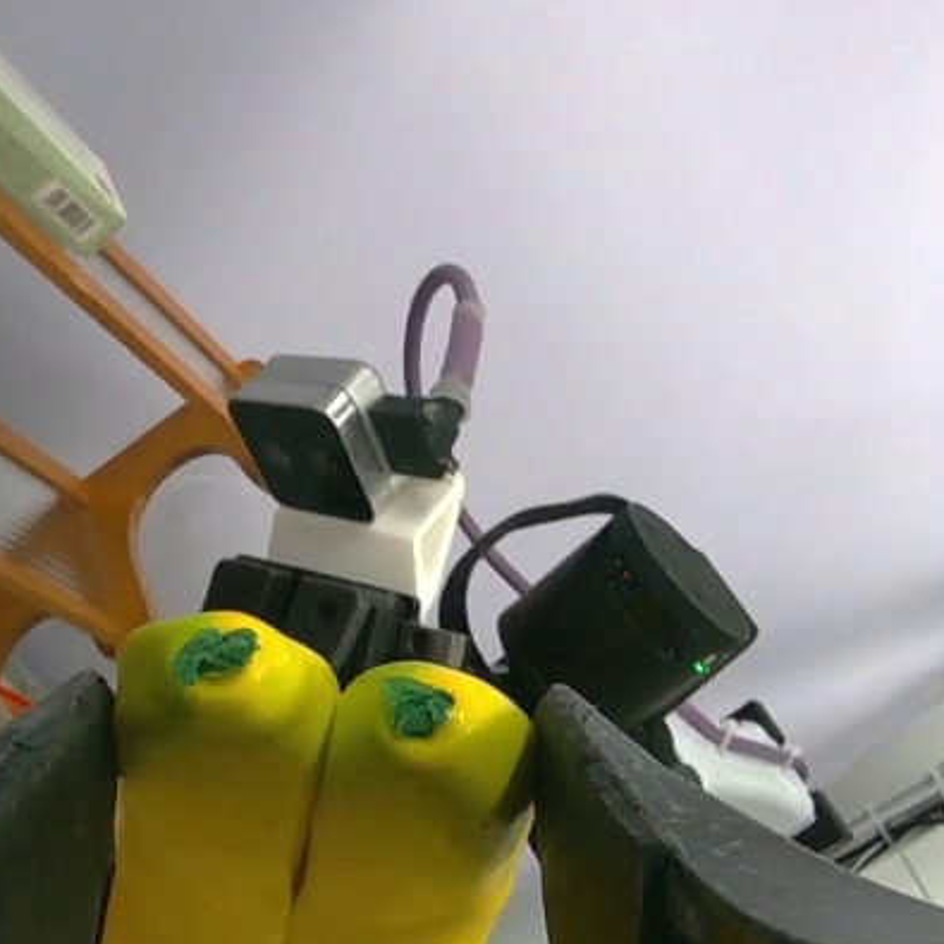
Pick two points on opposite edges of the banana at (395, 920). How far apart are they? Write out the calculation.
Real size ≈ 2.7 cm
Edges: (296, 895), (484, 943)
Size in pixels = √((484 - 296)² + (943 - 895)²) = 194 px
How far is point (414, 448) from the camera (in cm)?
27.9
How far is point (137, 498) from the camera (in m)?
0.676
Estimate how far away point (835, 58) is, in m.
0.728
